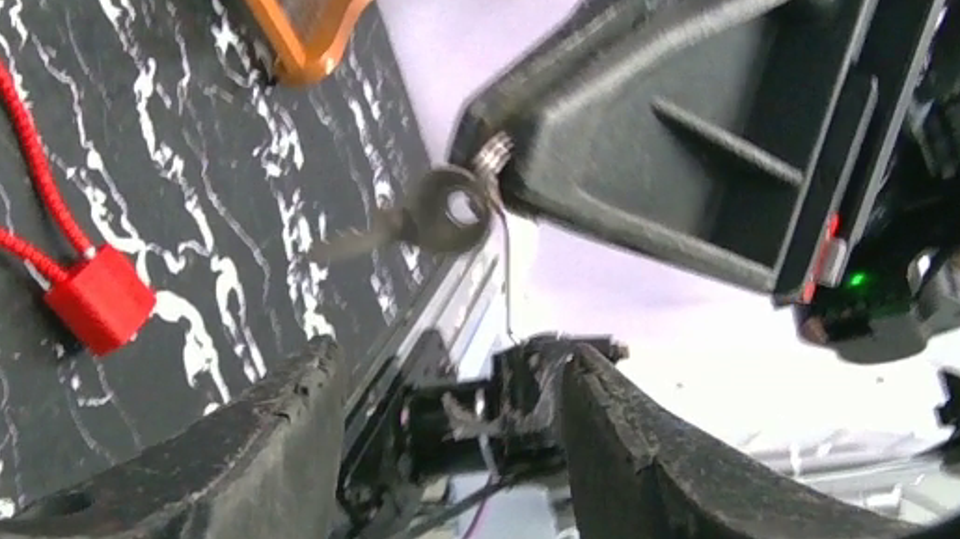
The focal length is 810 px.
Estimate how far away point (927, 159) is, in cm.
24.5
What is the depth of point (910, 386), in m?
0.464
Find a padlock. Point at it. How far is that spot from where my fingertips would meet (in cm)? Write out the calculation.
Where the fingertips would meet: at (449, 355), depth ≈ 14.9 cm
Padlock: at (101, 299), depth ≈ 29.5 cm
Ahead = object depth − fingertip depth = 29.5 − 14.9 = 14.6 cm
Right of the fingertips ≈ -13.0 cm
Down from the fingertips ≈ -0.3 cm
Total distance = √(ahead² + right² + down²) = √(14.6² + (-13.0)² + (-0.3)²) = 19.6 cm
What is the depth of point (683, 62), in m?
0.146
